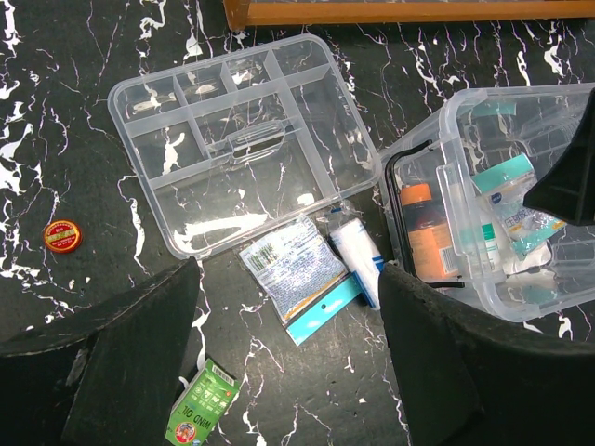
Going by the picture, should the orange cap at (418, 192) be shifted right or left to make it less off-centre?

Left

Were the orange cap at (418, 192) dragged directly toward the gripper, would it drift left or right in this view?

Left

